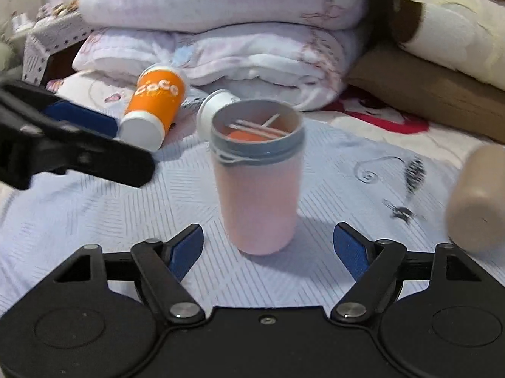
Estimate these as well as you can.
Camera-to-bedsheet seen at (358, 113) range in mm? Digits only.
=> 457
Camera-to-pink cup seen at (257, 176) range in mm? Digits only.
=> 163
Camera-to-orange cup seen at (158, 96) range in mm? Digits only.
=> 341
Not the length, the width: how wide is the pink cup seen at (257, 176) in mm? Digits only.
=> 55
Report the longest visible dimension of the pink cup seen at (257, 176). Report lengths in mm. Digits only.
=> 119
In the actual world, the orange cup seen at (158, 96) is how far from the bedsheet seen at (358, 113) in mm? Digits only.
=> 317
